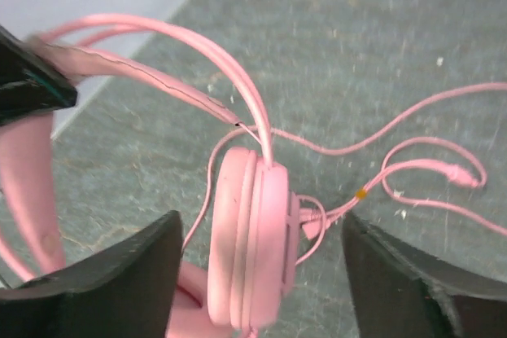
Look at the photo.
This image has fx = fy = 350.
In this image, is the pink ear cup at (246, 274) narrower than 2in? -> Yes.
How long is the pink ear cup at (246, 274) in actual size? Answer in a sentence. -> The physical length of the pink ear cup at (246, 274) comes to roughly 3.6in.
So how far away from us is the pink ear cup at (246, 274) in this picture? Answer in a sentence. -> Looking through the camera, the pink ear cup at (246, 274) is about 6.8in away.
